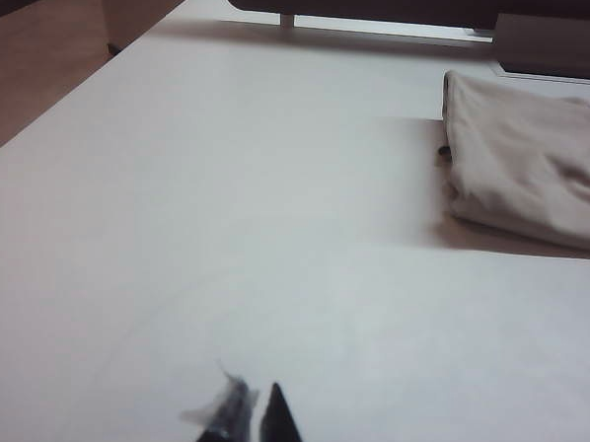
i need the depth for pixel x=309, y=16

Around 75.3 centimeters.

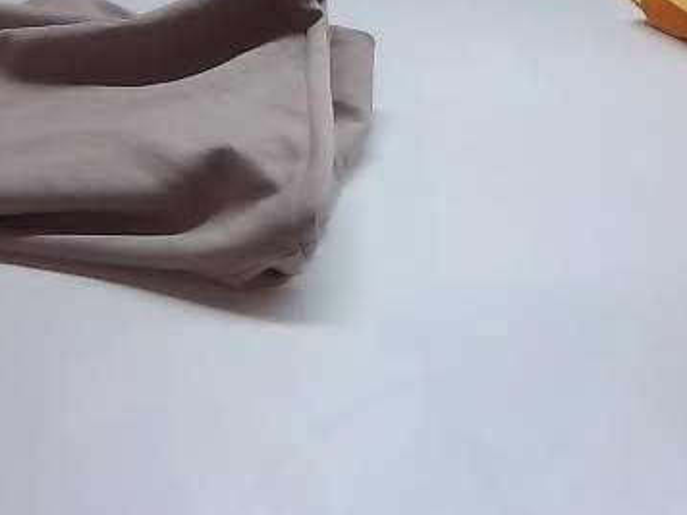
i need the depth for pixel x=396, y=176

Around 42.2 centimeters.

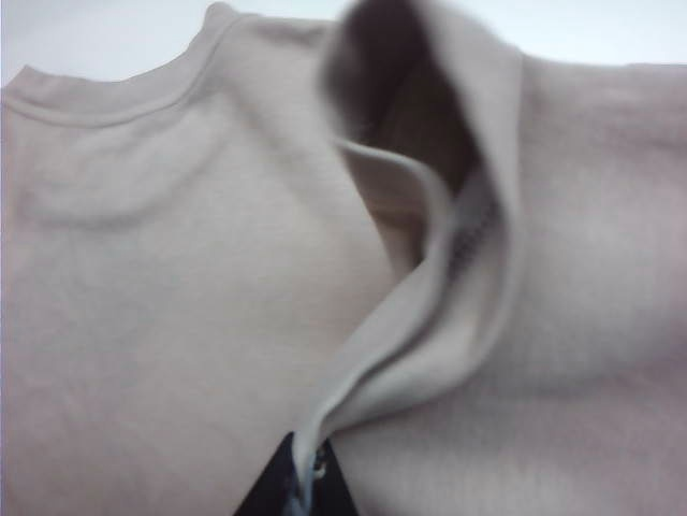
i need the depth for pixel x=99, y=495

Around 22.5 centimeters.

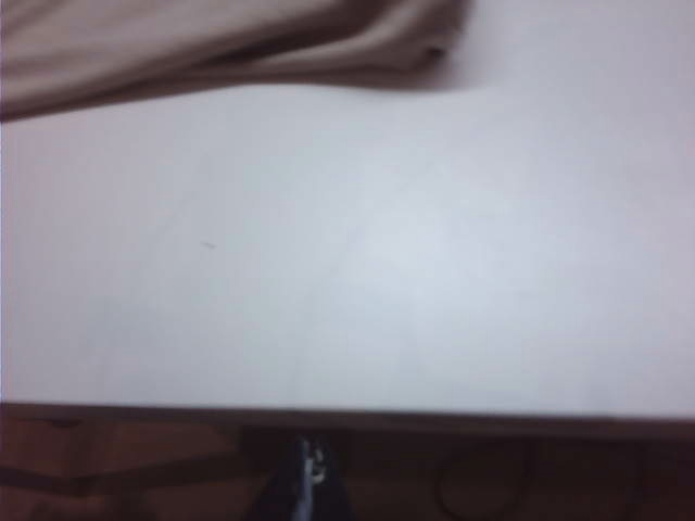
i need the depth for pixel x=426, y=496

Around 82.6 centimeters.

